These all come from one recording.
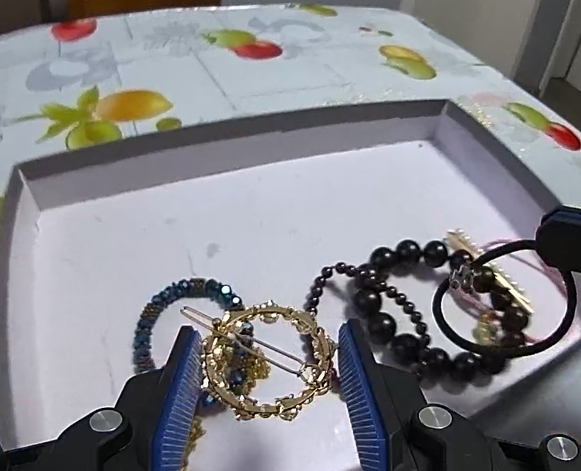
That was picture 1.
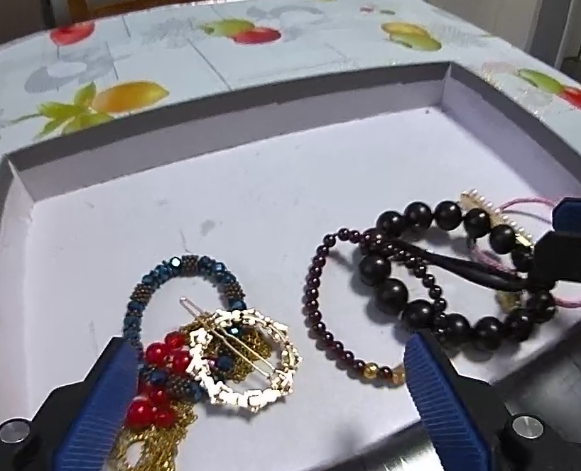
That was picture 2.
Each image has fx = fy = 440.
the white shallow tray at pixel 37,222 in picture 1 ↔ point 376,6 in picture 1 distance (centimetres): 161
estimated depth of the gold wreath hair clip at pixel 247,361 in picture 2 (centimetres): 16
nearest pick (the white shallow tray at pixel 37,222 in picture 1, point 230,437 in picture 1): point 230,437 in picture 1
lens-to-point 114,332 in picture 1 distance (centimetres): 18
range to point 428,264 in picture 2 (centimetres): 20
